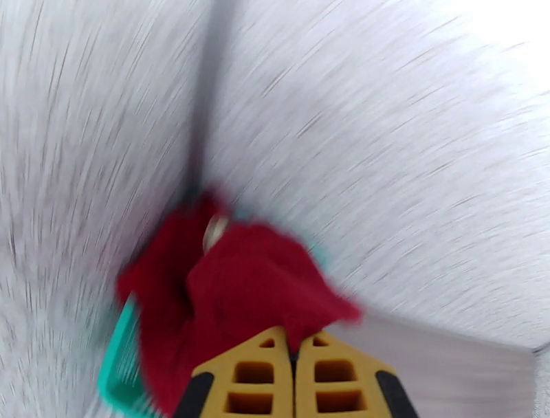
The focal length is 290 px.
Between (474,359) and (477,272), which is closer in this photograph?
(477,272)

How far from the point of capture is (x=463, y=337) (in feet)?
1.88

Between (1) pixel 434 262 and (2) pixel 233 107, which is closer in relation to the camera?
(2) pixel 233 107

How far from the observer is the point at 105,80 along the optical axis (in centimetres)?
19.3

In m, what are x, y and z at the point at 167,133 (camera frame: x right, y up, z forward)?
(-0.148, 0.093, 0.342)

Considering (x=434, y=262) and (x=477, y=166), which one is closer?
(x=477, y=166)

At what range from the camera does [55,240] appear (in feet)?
0.65

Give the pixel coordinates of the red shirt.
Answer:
(254, 282)

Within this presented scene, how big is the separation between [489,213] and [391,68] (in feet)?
0.85

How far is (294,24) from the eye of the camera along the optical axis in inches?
10.55

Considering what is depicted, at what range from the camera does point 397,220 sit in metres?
0.41

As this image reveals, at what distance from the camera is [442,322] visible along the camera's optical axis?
54.7cm

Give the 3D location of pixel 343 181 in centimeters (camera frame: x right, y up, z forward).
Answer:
(8.3, 3.4, 39.0)

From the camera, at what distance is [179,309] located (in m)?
0.37

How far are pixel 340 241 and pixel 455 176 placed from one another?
21.5cm

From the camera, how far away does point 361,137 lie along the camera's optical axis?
1.116 ft

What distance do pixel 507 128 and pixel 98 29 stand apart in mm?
436

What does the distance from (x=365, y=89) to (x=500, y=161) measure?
0.21 metres
